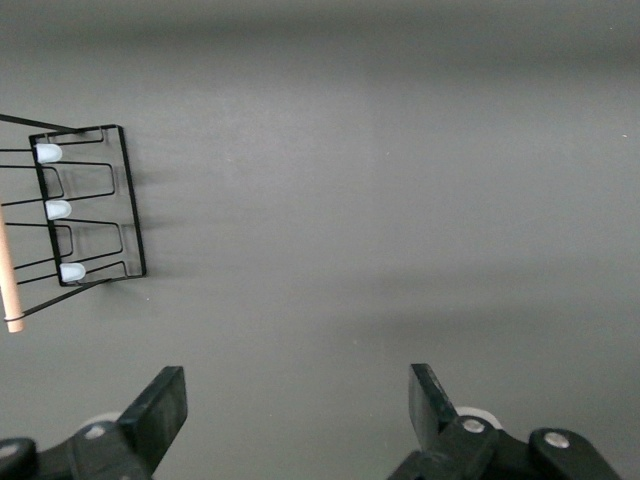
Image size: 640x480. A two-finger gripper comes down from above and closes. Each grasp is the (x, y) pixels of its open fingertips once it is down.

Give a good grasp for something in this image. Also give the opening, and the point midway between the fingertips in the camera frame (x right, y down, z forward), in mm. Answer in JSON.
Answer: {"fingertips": [[58, 172], [60, 139]], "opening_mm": 47, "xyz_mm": [-370, -124, 539]}

